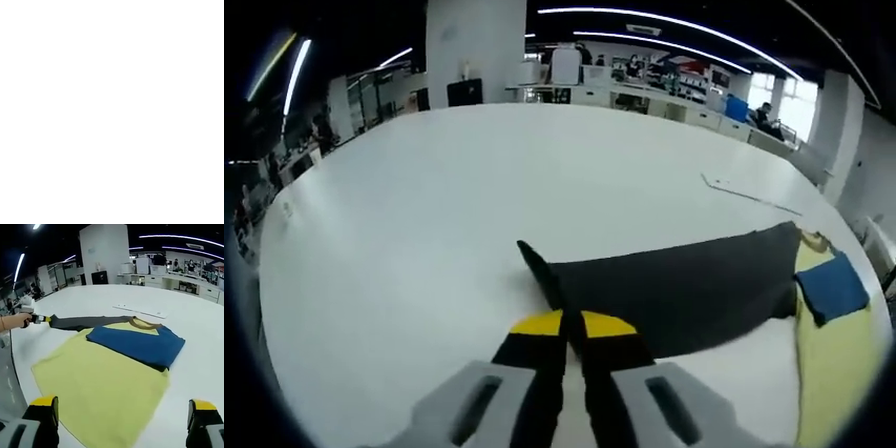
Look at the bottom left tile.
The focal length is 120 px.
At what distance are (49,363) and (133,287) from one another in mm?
938

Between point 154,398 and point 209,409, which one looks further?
point 154,398

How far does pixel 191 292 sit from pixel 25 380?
4925 mm

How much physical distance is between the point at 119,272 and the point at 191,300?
8.583 feet

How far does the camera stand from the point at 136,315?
507 mm

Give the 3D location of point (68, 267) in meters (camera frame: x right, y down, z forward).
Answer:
(-2.247, -3.500, 4.779)

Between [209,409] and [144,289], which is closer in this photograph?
[209,409]

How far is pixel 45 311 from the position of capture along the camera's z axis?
83.9 cm

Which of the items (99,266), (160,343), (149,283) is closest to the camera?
(160,343)

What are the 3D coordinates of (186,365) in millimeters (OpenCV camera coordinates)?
(194, 74, 247)

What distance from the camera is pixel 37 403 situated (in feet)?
0.237

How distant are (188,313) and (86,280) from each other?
3.256 m

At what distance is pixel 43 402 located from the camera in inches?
2.98

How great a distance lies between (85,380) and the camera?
0.258 metres

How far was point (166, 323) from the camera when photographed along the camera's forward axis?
0.426 metres

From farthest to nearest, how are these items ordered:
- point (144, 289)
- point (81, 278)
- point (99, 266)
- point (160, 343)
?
point (81, 278) > point (99, 266) > point (144, 289) > point (160, 343)

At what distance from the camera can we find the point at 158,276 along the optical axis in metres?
1.951

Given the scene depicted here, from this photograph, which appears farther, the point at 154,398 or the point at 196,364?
the point at 196,364

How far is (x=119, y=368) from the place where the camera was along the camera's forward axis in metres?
0.274

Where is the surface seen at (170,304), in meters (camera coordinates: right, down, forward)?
(0.335, -0.190, 0.587)

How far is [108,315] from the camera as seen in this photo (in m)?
0.547

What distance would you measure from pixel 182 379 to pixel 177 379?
0.046 ft

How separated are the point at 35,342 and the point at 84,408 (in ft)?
1.396
